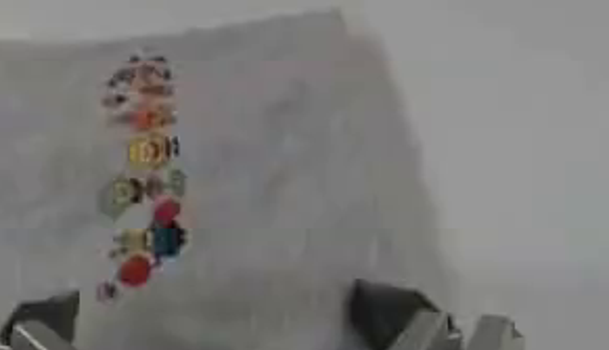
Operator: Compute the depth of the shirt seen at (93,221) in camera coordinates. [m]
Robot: It's about 0.288 m away.
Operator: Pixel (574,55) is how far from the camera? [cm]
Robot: I'd estimate 33.7 cm.
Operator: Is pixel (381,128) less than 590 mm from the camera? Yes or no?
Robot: yes
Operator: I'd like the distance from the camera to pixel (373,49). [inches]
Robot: 14.2 in from the camera.
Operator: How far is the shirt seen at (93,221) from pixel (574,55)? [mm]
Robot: Close to 231 mm.
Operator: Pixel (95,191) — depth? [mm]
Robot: It's 298 mm away.
